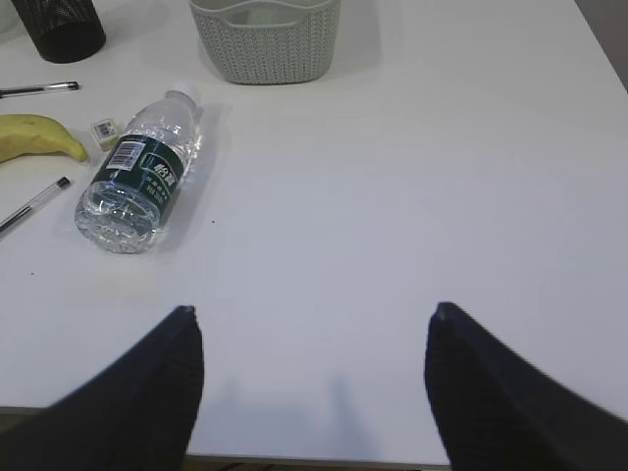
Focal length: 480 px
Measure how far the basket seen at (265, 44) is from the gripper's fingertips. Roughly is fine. 0.41 metres.
